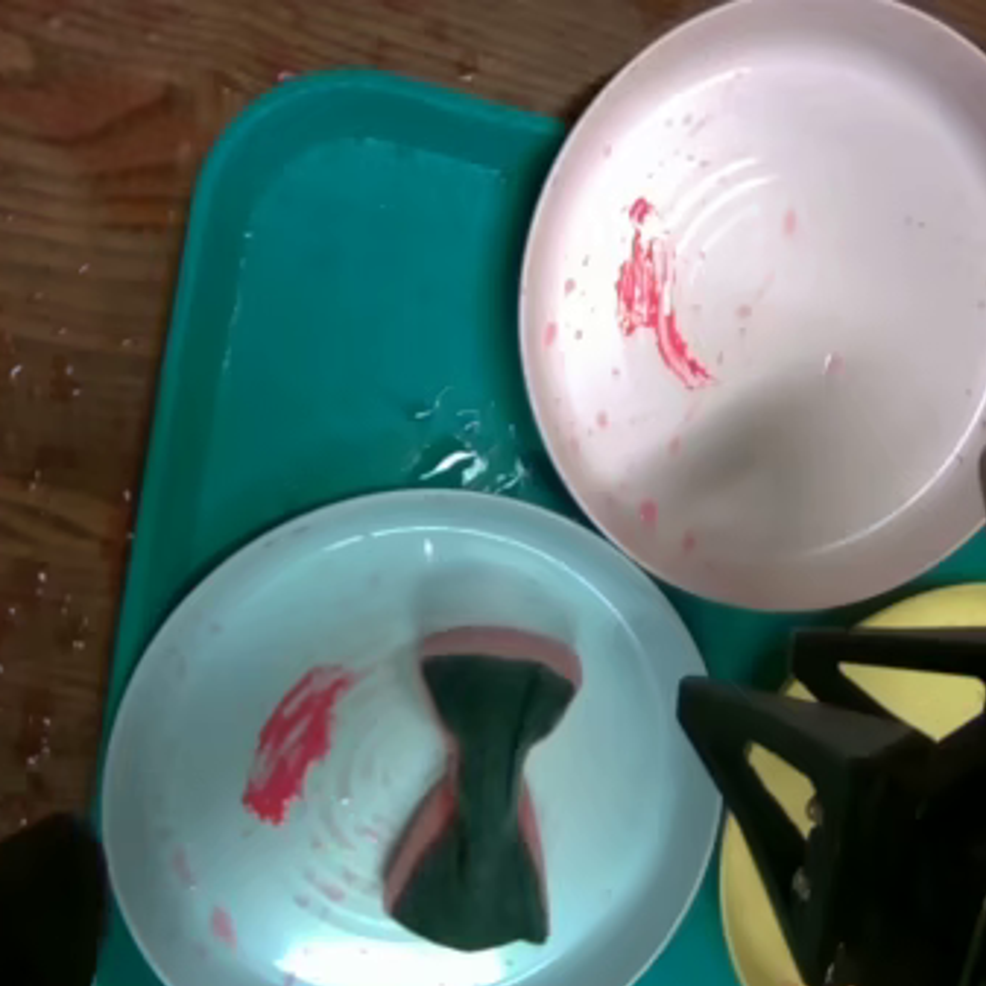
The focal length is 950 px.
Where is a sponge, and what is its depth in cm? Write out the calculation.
Pixel: (463, 876)
Edge pixels: (461, 949), (501, 630)
Size in the image = √((501 - 461)² + (949 - 630)²) = 321 px
Actual size ≈ 9.6 cm
Distance = focal length · actual size / size in the image = 950 · 9.6 / 321 = 28.4 cm
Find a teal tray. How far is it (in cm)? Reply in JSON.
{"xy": [340, 393], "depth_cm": 28.9}
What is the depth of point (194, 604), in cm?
27.5
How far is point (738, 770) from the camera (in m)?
0.241
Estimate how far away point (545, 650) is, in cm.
29.9
